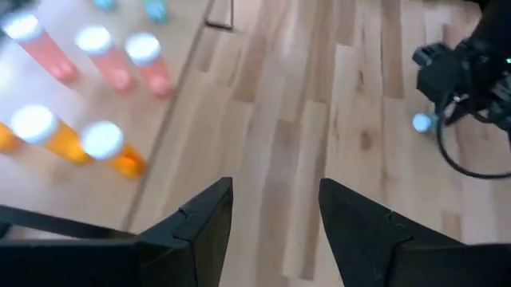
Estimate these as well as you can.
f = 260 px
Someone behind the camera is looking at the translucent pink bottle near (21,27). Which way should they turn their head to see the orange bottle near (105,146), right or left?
Right

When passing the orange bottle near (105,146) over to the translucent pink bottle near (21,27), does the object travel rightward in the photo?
No

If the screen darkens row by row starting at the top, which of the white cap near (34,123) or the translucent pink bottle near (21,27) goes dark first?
The translucent pink bottle

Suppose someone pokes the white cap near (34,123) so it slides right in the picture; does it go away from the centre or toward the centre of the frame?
Toward the centre

